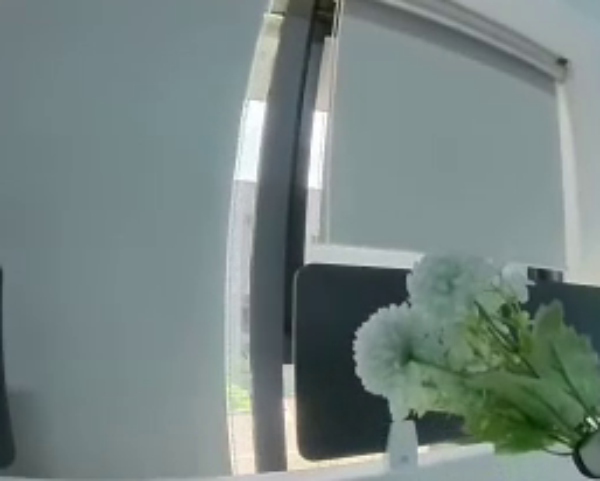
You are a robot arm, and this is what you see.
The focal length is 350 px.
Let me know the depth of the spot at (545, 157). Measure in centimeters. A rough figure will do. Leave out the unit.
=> 81
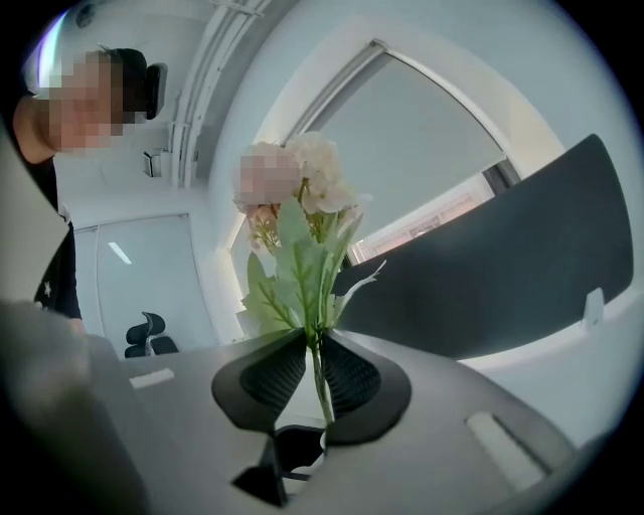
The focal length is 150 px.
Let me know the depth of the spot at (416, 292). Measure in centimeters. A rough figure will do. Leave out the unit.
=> 22
